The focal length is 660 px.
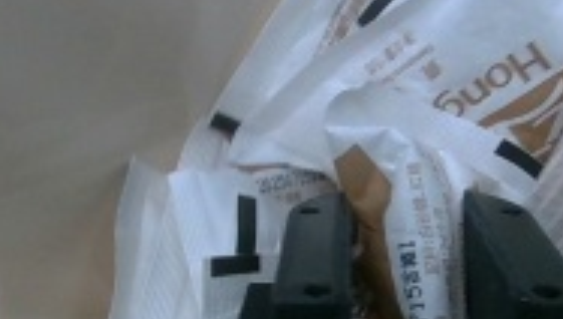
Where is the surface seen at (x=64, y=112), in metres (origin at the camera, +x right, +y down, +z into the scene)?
(-0.028, -0.006, 0.090)

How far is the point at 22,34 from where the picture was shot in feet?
0.261

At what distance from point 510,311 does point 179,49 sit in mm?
61

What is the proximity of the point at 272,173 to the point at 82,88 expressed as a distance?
2.8 cm

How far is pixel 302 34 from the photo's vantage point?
11.3cm

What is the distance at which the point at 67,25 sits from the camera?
8.4cm

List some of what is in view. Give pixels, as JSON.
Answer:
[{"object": "white-and-brown sachet", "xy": [410, 299]}]

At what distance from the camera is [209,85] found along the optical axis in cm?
11.0

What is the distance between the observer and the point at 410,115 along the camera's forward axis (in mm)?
91

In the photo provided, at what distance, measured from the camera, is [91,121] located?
3.73 inches

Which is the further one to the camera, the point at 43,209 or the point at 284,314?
the point at 43,209

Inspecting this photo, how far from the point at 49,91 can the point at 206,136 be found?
29 mm

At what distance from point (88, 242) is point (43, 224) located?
0.011 metres

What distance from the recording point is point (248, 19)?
0.109 m

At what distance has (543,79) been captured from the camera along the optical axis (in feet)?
0.287

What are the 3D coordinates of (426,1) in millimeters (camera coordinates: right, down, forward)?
(23, -25, 107)

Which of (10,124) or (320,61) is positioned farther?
(320,61)
